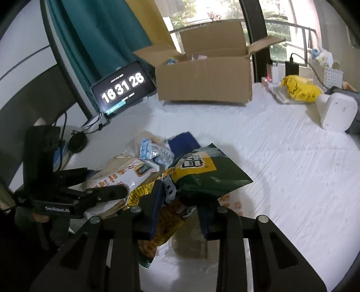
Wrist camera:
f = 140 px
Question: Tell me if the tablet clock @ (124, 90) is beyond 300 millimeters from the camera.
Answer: yes

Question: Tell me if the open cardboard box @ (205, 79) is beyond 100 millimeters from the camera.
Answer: yes

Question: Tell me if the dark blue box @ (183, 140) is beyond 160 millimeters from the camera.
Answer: yes

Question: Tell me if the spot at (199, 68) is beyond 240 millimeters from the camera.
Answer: yes

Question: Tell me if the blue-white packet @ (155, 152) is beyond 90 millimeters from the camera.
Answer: yes

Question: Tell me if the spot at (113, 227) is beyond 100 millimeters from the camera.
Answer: no

